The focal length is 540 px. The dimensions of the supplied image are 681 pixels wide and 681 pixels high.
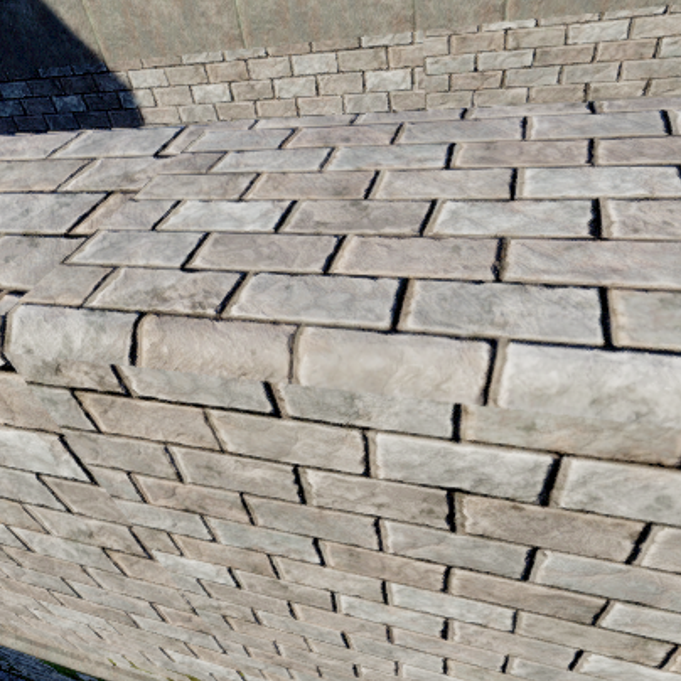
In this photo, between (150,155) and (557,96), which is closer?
(150,155)

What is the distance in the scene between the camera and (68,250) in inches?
44.8

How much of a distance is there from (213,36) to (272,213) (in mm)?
4097

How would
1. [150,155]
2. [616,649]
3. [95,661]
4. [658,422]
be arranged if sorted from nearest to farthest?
[658,422]
[616,649]
[150,155]
[95,661]

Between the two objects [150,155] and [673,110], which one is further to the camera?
[150,155]

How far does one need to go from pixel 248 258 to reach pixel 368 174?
367 mm

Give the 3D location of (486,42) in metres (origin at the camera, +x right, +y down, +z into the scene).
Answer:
(1.00, -2.04, 4.08)

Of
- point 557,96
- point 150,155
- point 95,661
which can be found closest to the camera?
point 150,155

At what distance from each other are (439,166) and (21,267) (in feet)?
2.93

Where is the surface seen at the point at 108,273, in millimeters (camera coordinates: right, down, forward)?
(-443, -121, 1029)

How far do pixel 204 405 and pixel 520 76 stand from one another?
4082 mm

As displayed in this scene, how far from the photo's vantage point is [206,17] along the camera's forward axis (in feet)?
14.6

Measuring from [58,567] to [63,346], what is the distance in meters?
1.28

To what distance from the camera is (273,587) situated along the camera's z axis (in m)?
1.35

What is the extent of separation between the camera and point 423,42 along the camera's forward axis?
4.18 metres

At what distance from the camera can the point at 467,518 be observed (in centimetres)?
90

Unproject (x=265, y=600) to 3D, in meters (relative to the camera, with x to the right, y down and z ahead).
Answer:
(-0.21, 0.74, 1.44)

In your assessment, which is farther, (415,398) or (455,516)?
(455,516)

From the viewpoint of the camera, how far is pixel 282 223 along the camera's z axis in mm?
1091

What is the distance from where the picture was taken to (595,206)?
0.98 meters

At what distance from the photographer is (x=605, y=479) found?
752mm

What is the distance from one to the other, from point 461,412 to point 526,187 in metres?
0.53

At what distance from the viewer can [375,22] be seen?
418 centimetres
